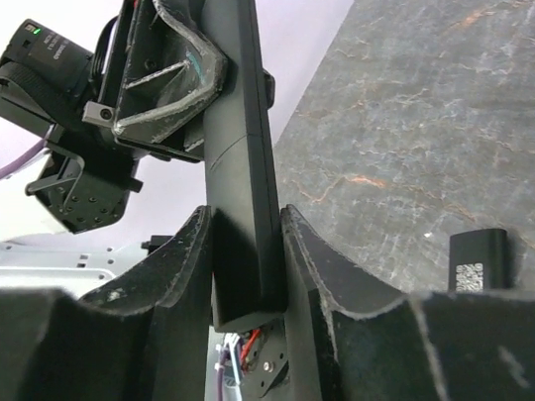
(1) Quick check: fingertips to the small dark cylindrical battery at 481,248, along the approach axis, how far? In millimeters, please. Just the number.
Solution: 47
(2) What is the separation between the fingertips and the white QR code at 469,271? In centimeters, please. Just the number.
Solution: 18.9
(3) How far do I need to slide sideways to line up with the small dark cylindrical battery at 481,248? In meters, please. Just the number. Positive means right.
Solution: 0.145
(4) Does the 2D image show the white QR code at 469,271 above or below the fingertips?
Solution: below
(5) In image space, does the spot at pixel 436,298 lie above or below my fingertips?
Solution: below
